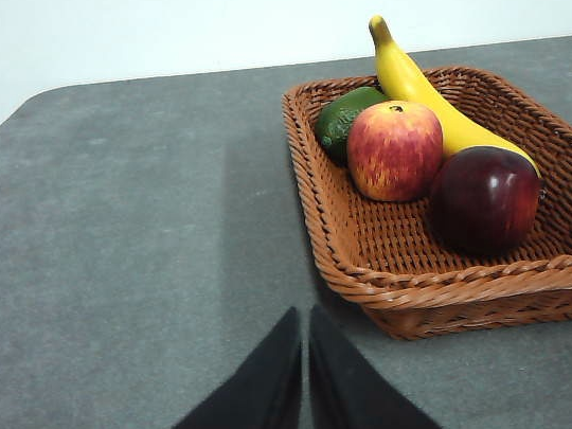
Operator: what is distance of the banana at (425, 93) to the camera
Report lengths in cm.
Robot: 39.3 centimetres
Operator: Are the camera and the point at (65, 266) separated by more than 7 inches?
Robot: yep
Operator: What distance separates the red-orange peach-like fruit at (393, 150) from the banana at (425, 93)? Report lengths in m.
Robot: 0.100 metres
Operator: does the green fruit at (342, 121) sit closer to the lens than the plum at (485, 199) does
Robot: nope
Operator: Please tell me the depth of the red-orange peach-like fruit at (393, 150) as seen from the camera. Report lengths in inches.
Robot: 12.7 inches
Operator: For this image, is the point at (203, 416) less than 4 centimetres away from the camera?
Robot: nope
